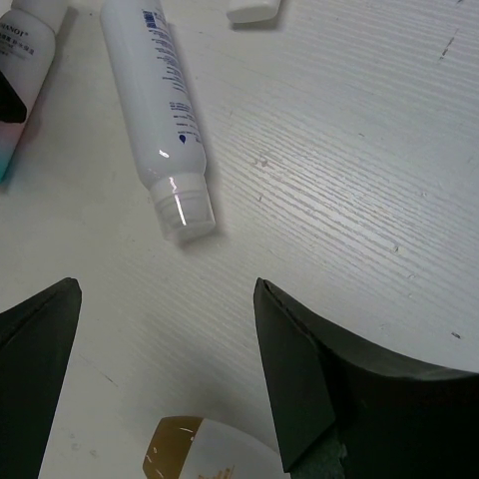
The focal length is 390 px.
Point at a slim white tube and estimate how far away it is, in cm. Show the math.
Location: (163, 120)
Edge pixels: (126, 125), (193, 109)
Size in pixels = √((193 − 126)² + (125 − 109)²) = 69 px
Real size ≈ 4.2 cm
Depth = focal length × real size / size in pixels = 390 × 4.2 / 69 = 23.7 cm
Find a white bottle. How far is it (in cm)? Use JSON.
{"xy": [203, 454], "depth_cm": 21.8}
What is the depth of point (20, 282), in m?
0.31
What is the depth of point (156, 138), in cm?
22.7
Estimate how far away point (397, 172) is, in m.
0.21
